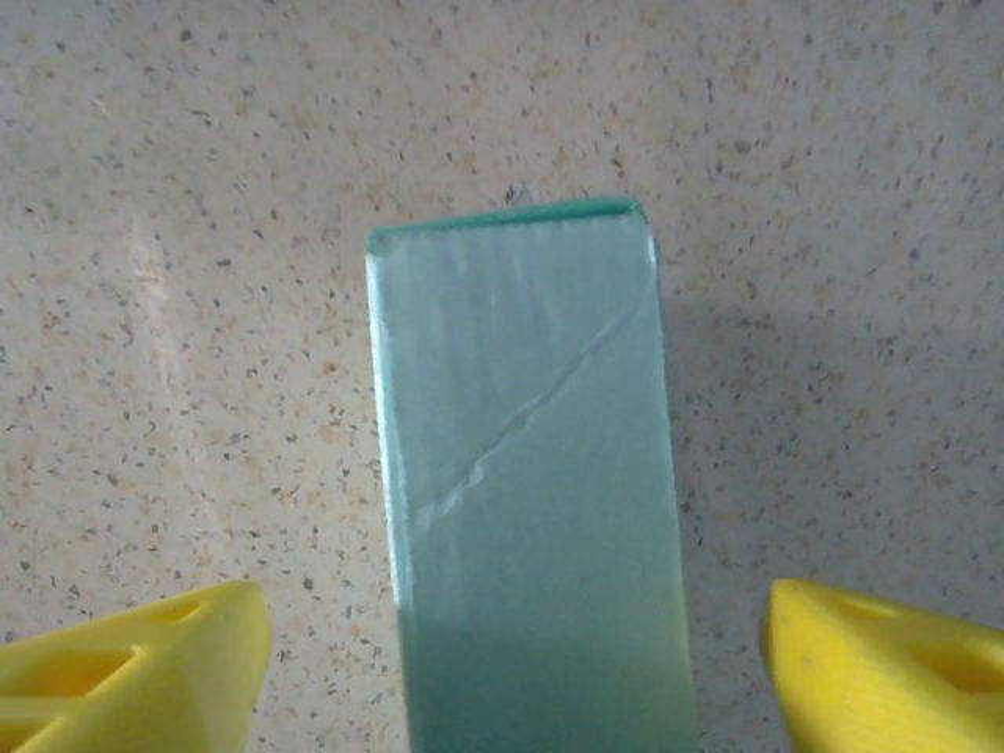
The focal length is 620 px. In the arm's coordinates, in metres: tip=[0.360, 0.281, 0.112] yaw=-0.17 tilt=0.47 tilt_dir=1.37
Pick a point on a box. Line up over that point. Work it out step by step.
Box: at (526, 471)
Where the gripper would land: (513, 610)
Offset right in the picture ≈ 0.001 m
Offset up in the picture ≈ 0.022 m
Picture right, in the arm's axes = (cos(yaw), sin(yaw)) = (cos(-0.17), sin(-0.17)) = (0.986, -0.169)
Picture up, in the arm's axes = (-sin(yaw), cos(yaw)) = (0.169, 0.986)
Move = offset right × picture right + offset up × picture up = 0.001 × (0.986, -0.169) + 0.022 × (0.169, 0.986) = (0.005, 0.022) m
Goal = tip + move = (0.360, 0.281) + (0.005, 0.022) = (0.365, 0.303) m
Distance to move = √(0.005² + 0.022²) = 0.023 m
Lined up to begin with (within 0.02 m)? 0.023 ≥ 0.02, so no
